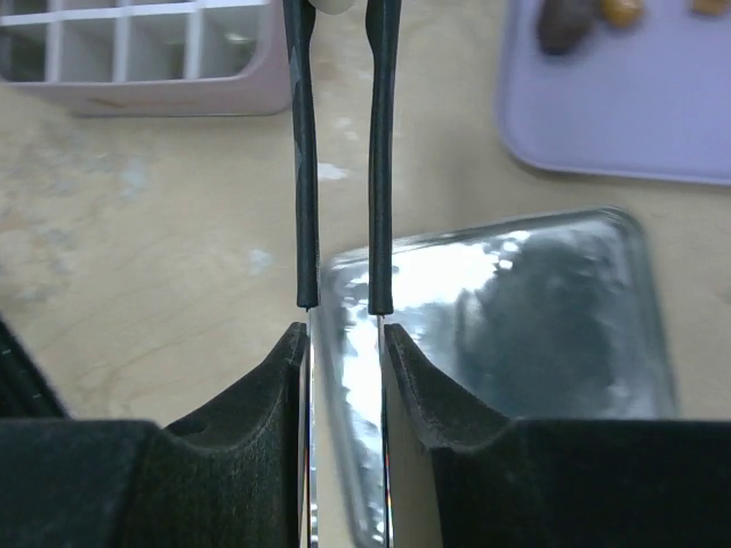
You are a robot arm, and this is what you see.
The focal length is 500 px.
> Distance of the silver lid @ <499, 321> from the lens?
28.4 cm.
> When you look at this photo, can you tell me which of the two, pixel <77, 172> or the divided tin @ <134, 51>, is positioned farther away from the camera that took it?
Pixel <77, 172>.
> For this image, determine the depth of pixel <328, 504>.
30.9 cm.
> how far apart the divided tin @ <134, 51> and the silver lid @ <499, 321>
26.1 cm.
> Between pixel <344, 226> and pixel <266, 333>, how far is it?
8.5 cm.
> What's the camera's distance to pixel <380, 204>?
13.3 cm.
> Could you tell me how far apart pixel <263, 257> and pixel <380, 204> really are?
19.7 cm.
